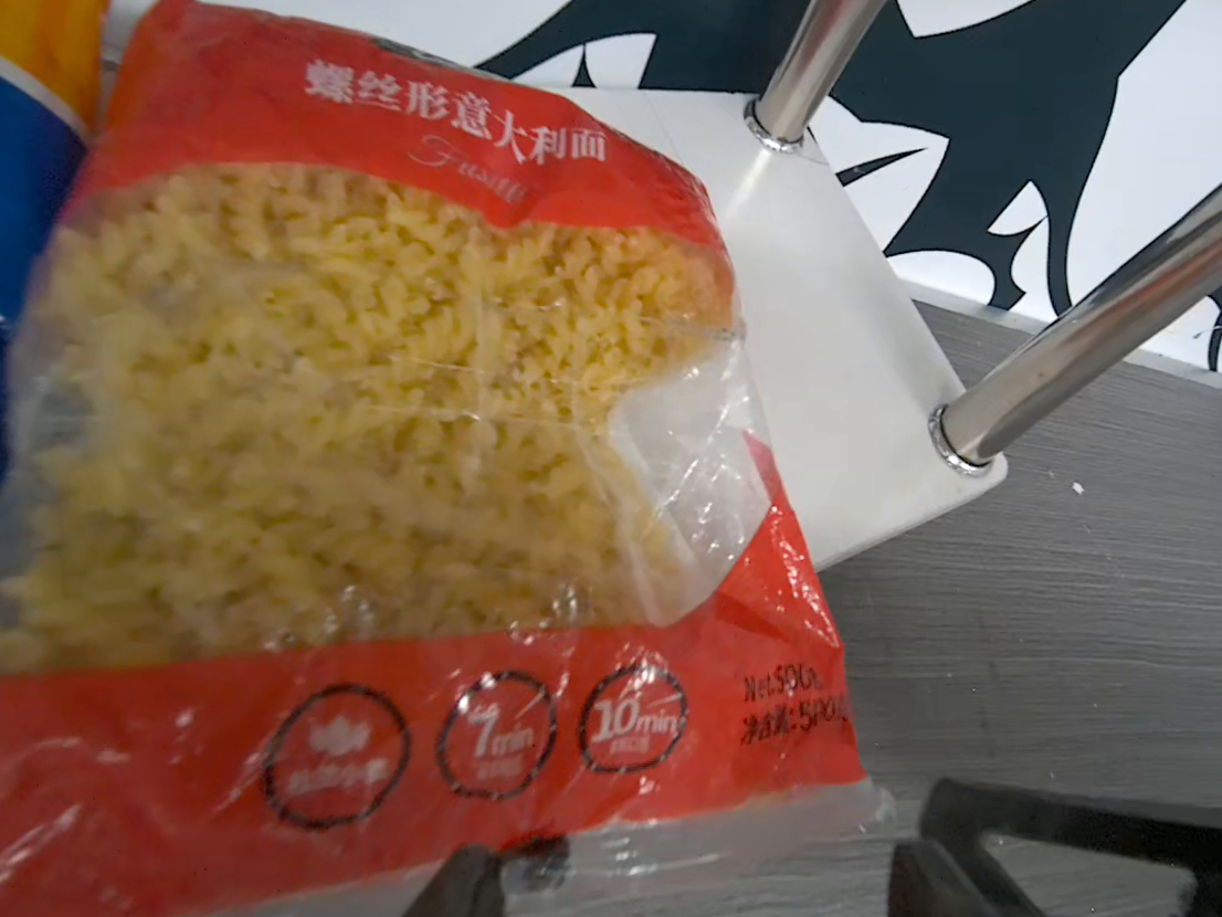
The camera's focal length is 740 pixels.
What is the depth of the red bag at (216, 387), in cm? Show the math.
Actual size: about 17.1 cm
Endpoints: (135, 39), (332, 883)
Apparent size = sqrt((332 - 135)^2 + (883 - 39)^2) = 867 px
Distance from the camera = focal length * actual size / apparent size = 740 * 17.1 / 867 = 14.6 cm
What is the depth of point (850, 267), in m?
0.316
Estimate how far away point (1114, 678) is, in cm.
36.7
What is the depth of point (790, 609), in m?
0.172
